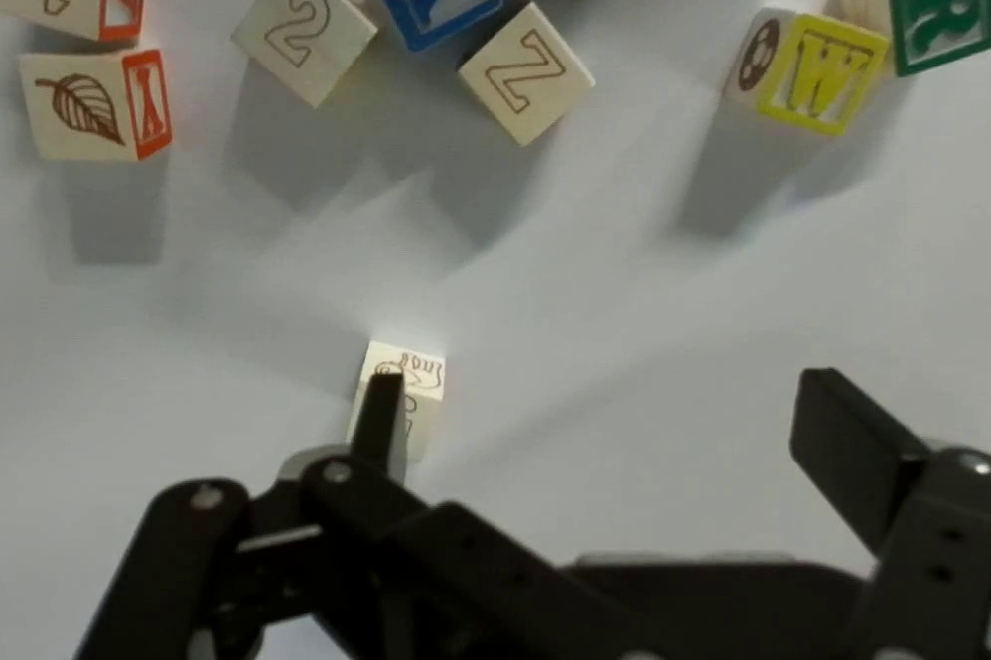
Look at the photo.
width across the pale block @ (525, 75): 1 inch
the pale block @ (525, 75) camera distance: 8 inches
